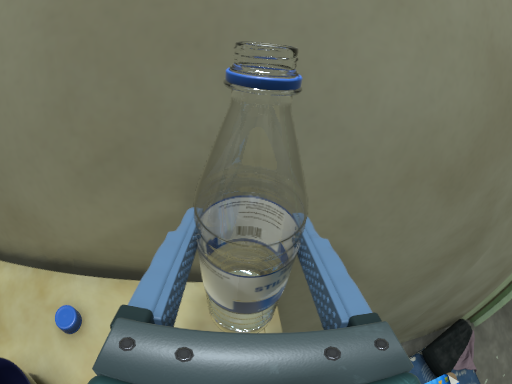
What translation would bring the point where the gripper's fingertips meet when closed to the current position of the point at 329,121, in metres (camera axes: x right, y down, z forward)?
(0.061, -0.074, 0.001)

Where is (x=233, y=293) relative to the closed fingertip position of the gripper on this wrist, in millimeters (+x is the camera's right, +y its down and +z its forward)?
(-7, 38, -39)

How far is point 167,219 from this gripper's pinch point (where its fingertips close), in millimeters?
85

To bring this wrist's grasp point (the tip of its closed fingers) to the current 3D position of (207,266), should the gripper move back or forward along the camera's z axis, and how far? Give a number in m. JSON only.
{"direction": "back", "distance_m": 0.041}

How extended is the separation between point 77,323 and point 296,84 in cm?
28.4

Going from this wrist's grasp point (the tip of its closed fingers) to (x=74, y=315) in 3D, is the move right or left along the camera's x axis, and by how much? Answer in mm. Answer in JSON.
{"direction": "left", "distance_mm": 183}

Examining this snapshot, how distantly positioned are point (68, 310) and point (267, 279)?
22.8 cm

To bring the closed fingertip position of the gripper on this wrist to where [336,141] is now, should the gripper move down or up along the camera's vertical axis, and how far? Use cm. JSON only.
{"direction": "up", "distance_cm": 6.1}

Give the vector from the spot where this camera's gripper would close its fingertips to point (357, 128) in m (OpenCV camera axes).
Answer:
(0.087, -0.071, 0.007)

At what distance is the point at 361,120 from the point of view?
0.17 meters

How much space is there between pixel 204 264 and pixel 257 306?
0.150ft

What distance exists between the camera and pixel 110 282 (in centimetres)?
22.8

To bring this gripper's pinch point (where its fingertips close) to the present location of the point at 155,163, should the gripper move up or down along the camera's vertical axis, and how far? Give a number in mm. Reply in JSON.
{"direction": "up", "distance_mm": 43}

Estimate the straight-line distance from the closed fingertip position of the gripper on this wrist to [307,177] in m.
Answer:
0.07

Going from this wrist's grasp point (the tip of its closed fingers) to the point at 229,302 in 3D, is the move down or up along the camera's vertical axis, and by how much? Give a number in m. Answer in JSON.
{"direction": "down", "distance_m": 0.048}

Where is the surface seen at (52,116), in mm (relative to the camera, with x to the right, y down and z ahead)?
(-157, -58, 130)

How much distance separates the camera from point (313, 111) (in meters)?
0.16

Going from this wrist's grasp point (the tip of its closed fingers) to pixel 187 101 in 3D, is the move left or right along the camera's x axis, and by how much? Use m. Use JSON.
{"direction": "left", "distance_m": 0.039}

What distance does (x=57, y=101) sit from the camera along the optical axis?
12.4 centimetres

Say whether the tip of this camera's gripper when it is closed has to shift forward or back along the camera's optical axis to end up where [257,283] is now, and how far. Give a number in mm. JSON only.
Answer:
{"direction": "back", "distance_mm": 46}
